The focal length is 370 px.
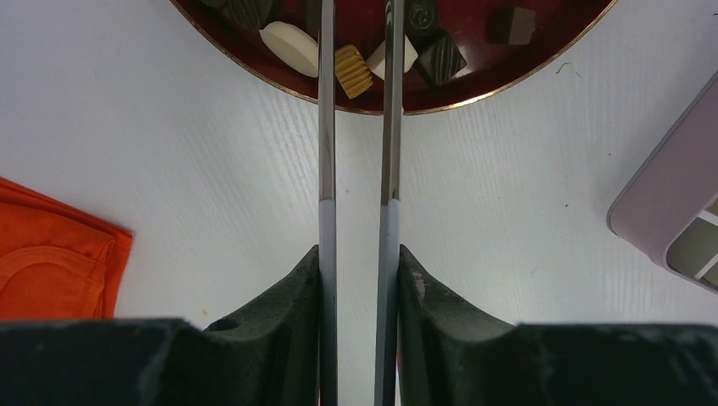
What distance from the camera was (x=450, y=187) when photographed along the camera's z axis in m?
0.27

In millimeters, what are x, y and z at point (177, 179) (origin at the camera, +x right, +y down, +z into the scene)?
(-136, -18, 264)

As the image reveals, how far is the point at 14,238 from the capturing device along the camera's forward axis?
0.26 metres

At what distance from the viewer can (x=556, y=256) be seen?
0.30 metres

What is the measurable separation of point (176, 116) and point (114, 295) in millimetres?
166

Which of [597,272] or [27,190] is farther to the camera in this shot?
[597,272]

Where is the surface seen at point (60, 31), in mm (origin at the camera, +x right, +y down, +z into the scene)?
(-187, -106, 223)

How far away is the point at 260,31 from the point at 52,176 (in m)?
0.19

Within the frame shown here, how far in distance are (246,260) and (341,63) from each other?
0.17 m

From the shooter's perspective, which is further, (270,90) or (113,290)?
(113,290)

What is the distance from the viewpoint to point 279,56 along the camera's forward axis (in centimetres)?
22.3

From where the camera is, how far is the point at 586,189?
0.28m

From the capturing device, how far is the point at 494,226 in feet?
0.94

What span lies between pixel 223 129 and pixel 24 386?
9.38 inches

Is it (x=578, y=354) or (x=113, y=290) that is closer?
(x=578, y=354)

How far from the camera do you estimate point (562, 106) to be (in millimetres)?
251

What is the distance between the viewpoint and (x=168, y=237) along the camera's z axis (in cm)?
28.2
